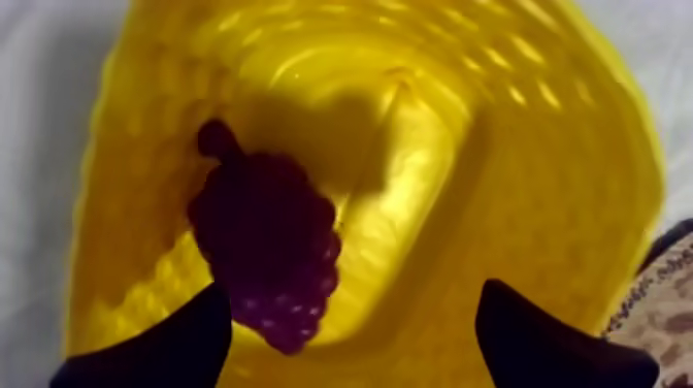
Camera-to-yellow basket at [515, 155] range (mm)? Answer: ~189mm
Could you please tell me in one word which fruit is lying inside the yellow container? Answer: Grapes
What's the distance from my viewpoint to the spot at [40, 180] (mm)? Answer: ~216mm
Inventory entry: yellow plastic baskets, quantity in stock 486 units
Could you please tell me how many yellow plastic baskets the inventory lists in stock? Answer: 486 units
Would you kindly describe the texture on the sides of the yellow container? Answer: The sides have a bumpy, woven-looking texture.
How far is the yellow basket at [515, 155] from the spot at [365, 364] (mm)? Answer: ~155mm
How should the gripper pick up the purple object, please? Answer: Gently, without squeezing hard
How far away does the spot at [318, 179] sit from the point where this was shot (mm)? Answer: ~218mm
